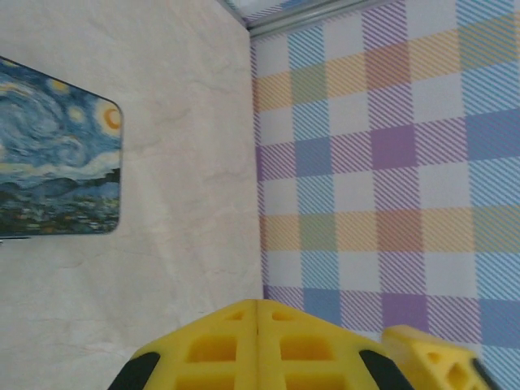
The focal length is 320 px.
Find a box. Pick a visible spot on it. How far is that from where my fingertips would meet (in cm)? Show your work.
Where the fingertips would meet: at (258, 316), depth ≈ 9.3 cm
Box: at (57, 155), depth ≈ 25.7 cm
Forward = object depth - fingertip depth = 25.7 - 9.3 = 16.4 cm
Right of the fingertips ≈ -16.2 cm
Down from the fingertips ≈ -6.8 cm
Distance = √(forward² + right² + down²) = √(16.4² + (-16.2)² + (-6.8)²) = 24.0 cm
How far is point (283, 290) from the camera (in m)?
0.783
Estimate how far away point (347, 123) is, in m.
0.718
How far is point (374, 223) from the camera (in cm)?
69.0
